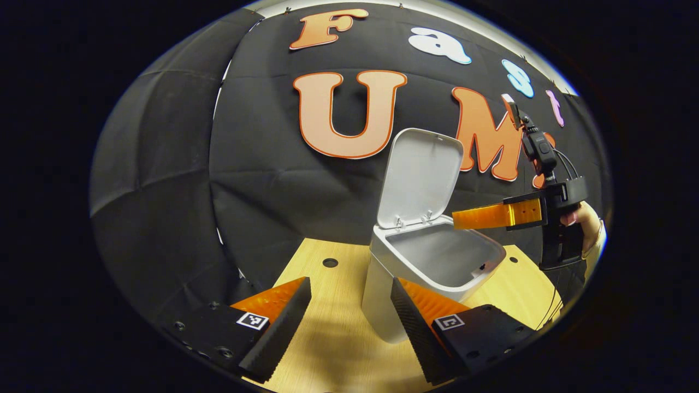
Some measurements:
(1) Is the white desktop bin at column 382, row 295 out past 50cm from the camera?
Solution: No.
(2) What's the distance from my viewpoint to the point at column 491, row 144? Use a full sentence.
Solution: Looking through the camera, the point at column 491, row 144 is about 16.0in away.
